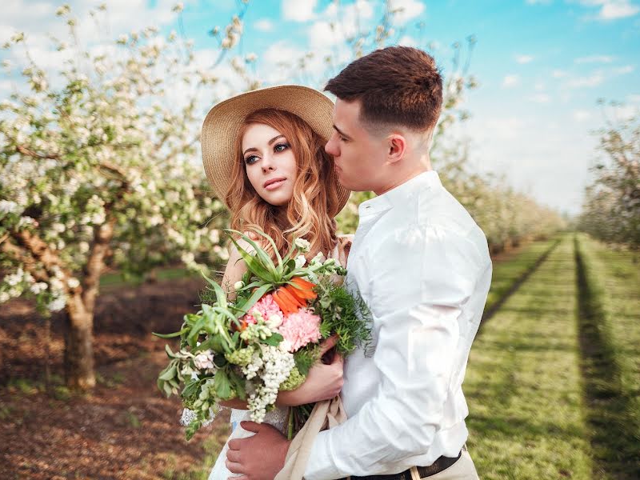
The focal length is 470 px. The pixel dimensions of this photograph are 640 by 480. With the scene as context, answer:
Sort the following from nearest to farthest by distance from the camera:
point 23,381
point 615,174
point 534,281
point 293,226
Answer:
point 293,226, point 23,381, point 615,174, point 534,281

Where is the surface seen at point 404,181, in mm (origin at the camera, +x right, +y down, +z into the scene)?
(307, -215, 1710)

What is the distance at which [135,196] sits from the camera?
18.9ft

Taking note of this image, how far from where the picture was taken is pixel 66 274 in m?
6.40

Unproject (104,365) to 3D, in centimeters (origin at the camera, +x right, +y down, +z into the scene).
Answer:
(-427, 248, 927)

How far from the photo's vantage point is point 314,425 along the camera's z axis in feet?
5.29

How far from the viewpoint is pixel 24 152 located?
4955 mm

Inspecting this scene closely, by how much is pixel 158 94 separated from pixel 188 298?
26.2 ft

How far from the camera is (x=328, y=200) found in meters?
2.65

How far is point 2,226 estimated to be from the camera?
5.02 m

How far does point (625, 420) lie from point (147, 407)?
21.3 feet

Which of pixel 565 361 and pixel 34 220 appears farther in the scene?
pixel 565 361

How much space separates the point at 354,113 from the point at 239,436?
1328mm

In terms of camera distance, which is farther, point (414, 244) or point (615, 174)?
point (615, 174)

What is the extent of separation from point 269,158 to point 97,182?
3.93 metres

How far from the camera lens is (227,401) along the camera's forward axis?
1705mm

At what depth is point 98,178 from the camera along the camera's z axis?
5612 mm

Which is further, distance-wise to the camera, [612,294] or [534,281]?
[534,281]

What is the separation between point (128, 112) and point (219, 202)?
1824mm

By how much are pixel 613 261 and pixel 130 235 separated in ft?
90.1

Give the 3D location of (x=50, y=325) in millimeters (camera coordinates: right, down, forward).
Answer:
(-6055, 1915, 10528)

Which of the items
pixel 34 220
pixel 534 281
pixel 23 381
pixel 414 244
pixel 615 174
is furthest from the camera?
pixel 534 281

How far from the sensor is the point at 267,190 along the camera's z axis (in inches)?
95.8
